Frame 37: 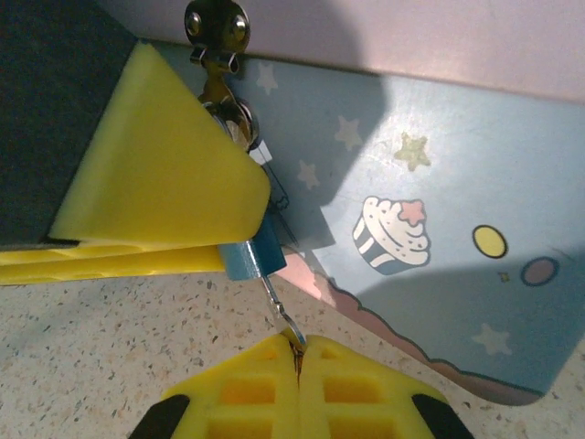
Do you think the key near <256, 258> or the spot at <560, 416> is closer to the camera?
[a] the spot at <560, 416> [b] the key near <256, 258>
b
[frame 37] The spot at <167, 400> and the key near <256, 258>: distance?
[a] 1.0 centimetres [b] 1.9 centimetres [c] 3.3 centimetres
c
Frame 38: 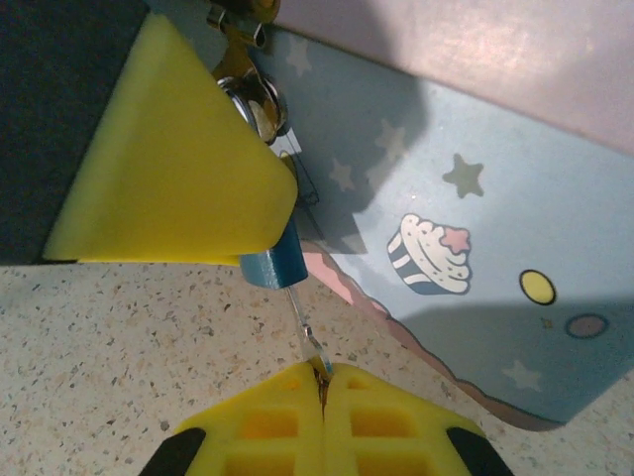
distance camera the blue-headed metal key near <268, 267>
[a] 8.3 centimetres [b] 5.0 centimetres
a
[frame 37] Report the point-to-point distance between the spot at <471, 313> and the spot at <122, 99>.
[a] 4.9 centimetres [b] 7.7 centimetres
b
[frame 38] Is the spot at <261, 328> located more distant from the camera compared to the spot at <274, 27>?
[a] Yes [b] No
a
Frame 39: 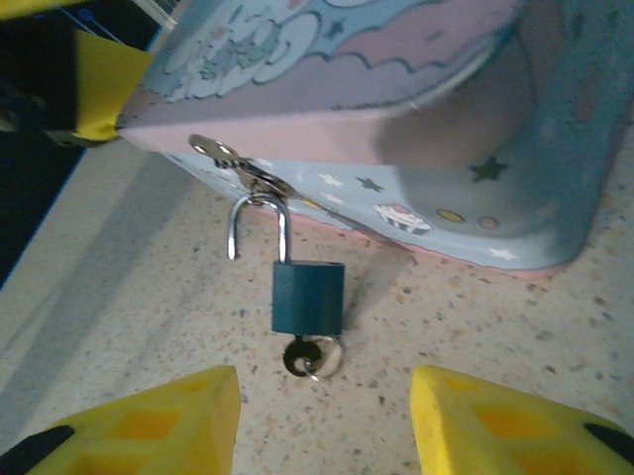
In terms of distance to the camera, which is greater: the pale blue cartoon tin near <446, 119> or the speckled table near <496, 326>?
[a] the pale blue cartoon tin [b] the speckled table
b
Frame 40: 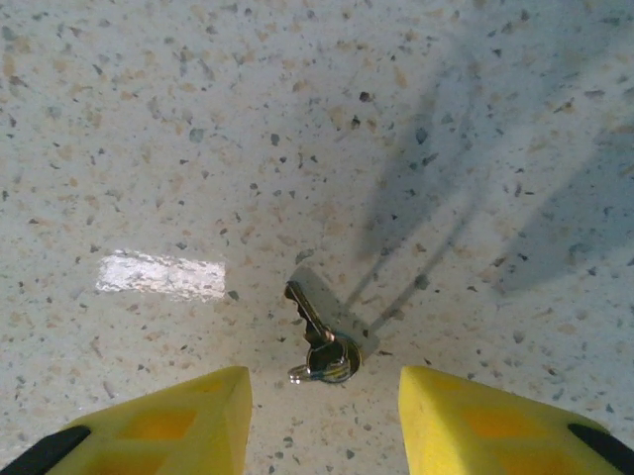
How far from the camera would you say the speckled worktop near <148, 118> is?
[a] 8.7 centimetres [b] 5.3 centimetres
a
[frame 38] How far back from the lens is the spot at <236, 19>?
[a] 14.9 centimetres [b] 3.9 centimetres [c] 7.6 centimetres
c
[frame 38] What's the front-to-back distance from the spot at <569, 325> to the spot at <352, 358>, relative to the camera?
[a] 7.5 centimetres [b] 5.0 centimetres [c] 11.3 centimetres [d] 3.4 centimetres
a
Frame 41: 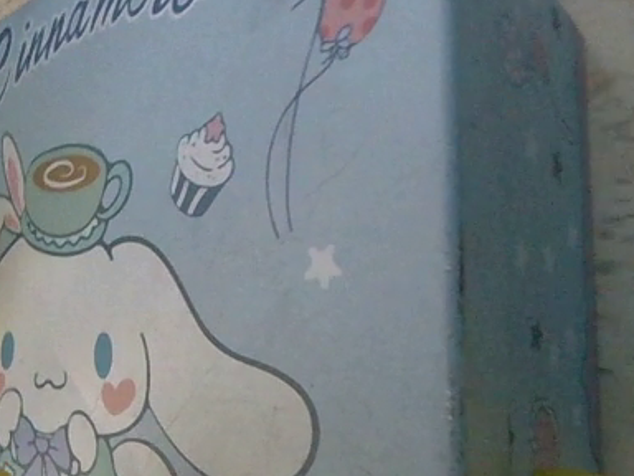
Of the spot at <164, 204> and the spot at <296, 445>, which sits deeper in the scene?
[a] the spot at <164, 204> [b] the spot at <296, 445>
a
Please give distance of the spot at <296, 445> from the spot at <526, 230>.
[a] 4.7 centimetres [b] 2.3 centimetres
a
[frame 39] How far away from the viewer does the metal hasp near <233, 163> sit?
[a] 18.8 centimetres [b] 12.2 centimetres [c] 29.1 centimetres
b
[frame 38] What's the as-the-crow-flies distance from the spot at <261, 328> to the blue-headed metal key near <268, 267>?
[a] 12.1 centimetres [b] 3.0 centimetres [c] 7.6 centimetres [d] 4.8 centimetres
c
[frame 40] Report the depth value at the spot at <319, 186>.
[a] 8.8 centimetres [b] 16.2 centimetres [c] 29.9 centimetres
a
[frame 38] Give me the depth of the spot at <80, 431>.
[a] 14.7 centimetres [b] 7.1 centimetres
a
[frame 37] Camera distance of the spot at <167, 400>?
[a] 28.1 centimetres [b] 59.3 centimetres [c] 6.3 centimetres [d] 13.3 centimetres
c
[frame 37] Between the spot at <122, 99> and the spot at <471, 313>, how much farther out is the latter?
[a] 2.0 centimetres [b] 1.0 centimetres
a
